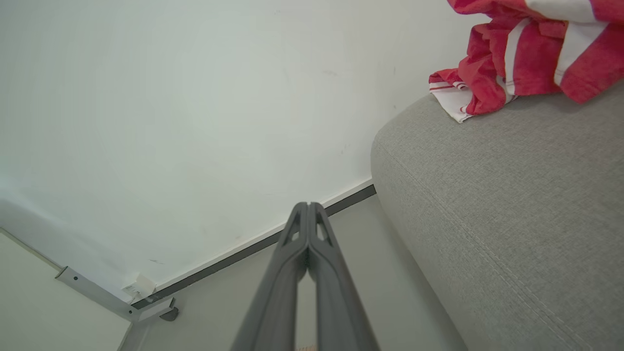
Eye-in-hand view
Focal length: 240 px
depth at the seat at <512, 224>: 8.2 inches.
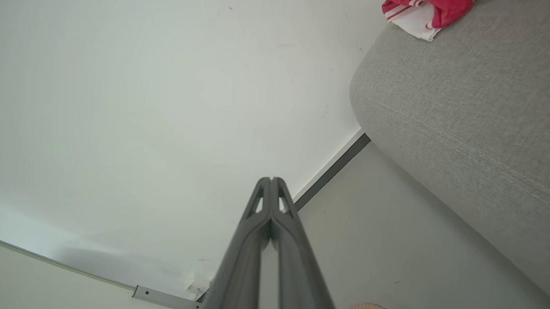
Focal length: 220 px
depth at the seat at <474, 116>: 8.0 inches.
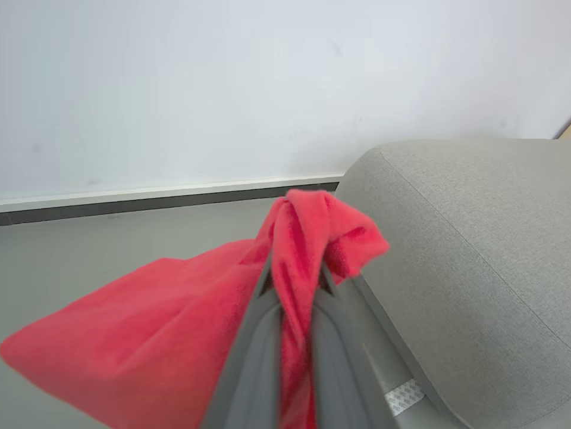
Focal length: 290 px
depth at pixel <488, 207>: 19.3 inches.
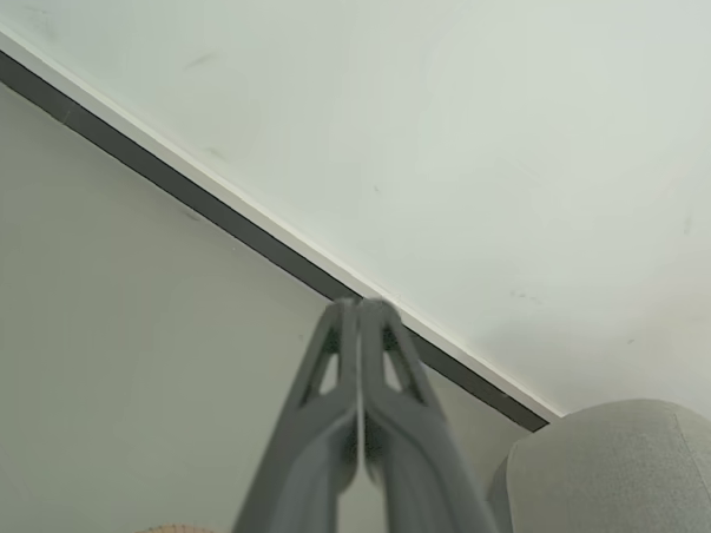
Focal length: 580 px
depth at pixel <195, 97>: 29.0 inches.
